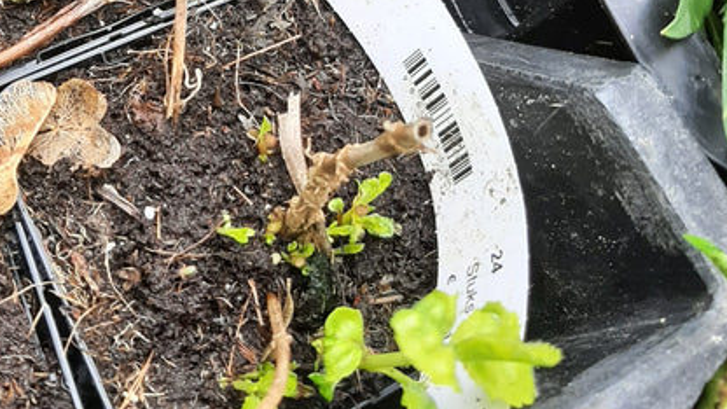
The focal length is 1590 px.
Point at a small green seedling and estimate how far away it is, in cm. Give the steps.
Pixel: (436, 357)
Edge pixels: (318, 353), (561, 357)
Span in the image = sqrt((561 - 318)**2 + (357 - 353)**2) = 243 px
Physical span ~ 5.6 cm
Distance = focal length * physical span / span in the image = 1590 * 5.6 / 243 = 36.6 cm
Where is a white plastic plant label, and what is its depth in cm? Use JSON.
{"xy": [429, 93], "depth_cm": 44.5}
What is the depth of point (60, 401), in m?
0.416
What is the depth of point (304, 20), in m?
0.479
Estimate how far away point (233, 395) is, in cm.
42.9
